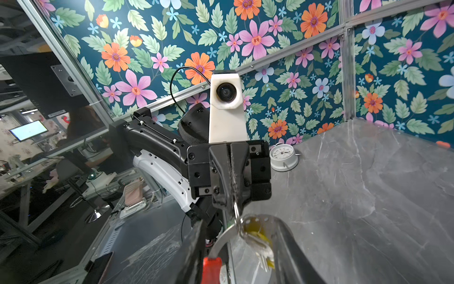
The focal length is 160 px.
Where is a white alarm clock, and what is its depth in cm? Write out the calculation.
Location: (282, 155)
Opposite edges: (283, 144), (283, 171)
Apparent size = 171 − 144 = 27 px
Real size ≈ 11.5 cm
Depth = focal length × real size / apparent size = 160 × 11.5 / 27 = 68.1 cm
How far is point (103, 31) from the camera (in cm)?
53.5
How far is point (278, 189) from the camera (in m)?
0.575
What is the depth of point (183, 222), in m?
0.590
